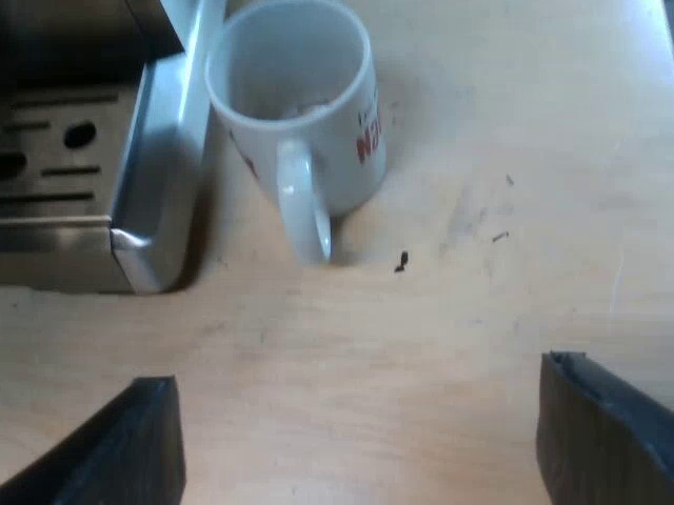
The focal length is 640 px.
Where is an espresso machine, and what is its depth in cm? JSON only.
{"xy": [103, 97], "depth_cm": 36.3}
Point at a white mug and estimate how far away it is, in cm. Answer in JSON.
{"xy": [291, 81], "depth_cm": 36.3}
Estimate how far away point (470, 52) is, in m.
0.41
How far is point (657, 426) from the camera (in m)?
0.08
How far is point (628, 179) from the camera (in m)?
0.36
